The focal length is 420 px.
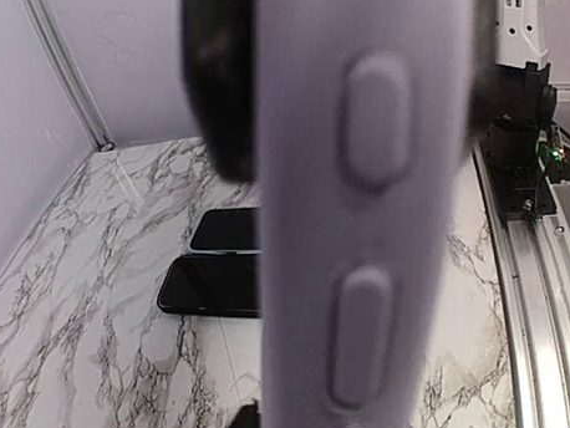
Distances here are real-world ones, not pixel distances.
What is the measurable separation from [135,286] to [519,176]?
1.574ft

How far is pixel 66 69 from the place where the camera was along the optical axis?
74.3cm

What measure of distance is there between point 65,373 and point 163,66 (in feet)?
1.81

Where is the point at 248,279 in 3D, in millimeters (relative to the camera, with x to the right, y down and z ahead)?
(-39, 68, 435)

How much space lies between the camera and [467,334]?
1.094 ft

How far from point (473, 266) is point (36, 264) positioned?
1.978ft

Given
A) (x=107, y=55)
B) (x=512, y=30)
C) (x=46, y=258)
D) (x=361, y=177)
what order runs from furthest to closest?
(x=107, y=55) → (x=46, y=258) → (x=512, y=30) → (x=361, y=177)

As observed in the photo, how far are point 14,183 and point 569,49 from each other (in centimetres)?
97.4

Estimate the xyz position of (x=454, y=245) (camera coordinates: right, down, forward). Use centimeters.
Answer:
(17.5, 3.3, 40.8)

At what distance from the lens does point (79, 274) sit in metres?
0.53

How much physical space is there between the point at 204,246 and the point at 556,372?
38.9 cm

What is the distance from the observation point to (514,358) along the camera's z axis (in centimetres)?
30.3

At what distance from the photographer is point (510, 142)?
0.43 meters

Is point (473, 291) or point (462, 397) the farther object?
point (473, 291)

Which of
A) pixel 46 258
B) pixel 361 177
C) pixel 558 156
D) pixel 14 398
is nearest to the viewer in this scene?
pixel 361 177

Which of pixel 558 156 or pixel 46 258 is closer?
pixel 558 156

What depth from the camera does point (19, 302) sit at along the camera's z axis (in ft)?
1.70

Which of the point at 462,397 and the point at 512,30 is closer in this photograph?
the point at 462,397

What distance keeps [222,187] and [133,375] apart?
289 millimetres

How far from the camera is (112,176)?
704mm

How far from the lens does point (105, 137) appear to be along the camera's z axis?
33.78 inches

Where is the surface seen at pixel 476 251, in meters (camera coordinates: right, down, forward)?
(0.193, 0.039, 0.395)

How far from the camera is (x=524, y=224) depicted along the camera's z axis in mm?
402
